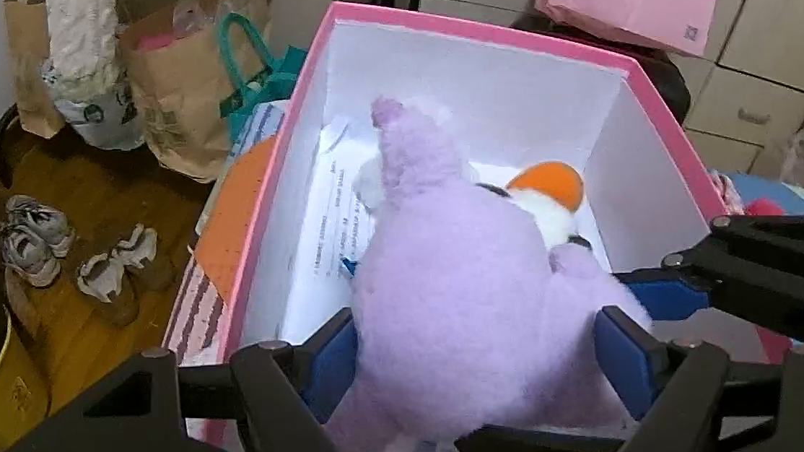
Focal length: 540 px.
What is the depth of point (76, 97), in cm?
65.2
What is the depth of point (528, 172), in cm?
34.8
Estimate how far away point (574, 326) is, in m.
0.14
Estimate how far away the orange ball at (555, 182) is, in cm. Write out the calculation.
True size: about 4.2 cm
Edges: (523, 171), (583, 193)
Apparent size = sqrt((583 - 523)^2 + (193 - 171)^2) = 64 px
Distance from the camera = focal length * true size / apparent size = 540 * 4.2 / 64 = 35.4 cm
